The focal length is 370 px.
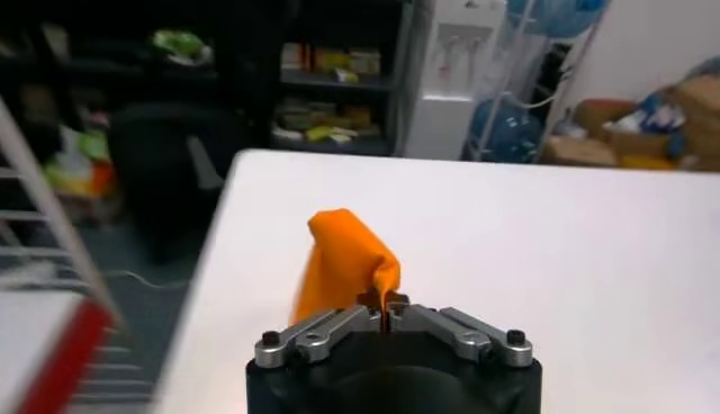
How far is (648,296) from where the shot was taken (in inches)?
18.89

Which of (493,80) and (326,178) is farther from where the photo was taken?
(493,80)

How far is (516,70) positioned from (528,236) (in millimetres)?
1780

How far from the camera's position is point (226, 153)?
3.535 feet

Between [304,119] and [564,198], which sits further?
[304,119]

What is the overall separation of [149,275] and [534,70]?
2.10 m

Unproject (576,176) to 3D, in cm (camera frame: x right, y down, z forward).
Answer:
(39.6, -6.0, 67.8)

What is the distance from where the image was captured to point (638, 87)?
2.18 metres

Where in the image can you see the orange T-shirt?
(343, 263)

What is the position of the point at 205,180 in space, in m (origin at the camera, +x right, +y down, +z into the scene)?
(-0.478, -0.086, 1.124)

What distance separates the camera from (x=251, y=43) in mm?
1177

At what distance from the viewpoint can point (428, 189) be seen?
60.1cm

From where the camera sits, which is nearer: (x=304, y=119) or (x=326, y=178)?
(x=326, y=178)

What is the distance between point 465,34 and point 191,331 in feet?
5.04

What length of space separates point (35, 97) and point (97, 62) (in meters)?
0.47

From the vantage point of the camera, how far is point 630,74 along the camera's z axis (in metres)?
2.13

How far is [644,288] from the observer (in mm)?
489

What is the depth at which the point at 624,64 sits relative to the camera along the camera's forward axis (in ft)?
6.84
